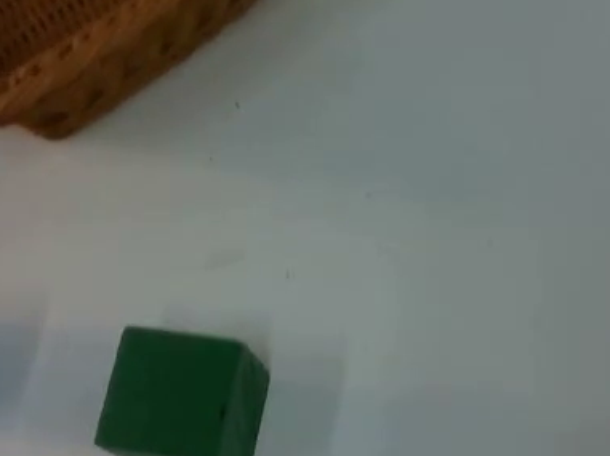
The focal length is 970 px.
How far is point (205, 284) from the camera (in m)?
0.441
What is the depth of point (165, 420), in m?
0.372
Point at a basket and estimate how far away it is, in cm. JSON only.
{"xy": [10, 23], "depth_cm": 48.8}
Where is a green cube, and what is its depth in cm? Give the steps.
Pixel: (184, 407)
Endpoints: (109, 387), (259, 417)
Apparent size = sqrt((259 - 109)^2 + (417 - 387)^2) = 153 px
Actual size: about 6.2 cm
Depth = focal length * actual size / apparent size = 970 * 6.2 / 153 = 39.3 cm
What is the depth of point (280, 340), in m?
0.427
